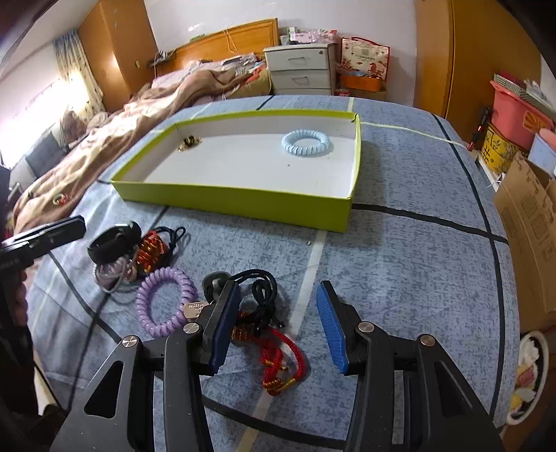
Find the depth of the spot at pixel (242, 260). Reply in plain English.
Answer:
I'd say 15 centimeters.
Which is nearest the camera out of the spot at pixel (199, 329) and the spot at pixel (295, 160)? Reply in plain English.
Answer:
Going with the spot at pixel (199, 329).
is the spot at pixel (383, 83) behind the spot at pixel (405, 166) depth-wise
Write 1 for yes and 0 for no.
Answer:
1
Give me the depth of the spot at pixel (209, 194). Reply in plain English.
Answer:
It's 16 centimeters away.
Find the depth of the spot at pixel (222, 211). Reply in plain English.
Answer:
The spot at pixel (222, 211) sits about 17 centimeters away.
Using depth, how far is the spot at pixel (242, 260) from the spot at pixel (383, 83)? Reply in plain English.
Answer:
The distance is about 165 centimeters.
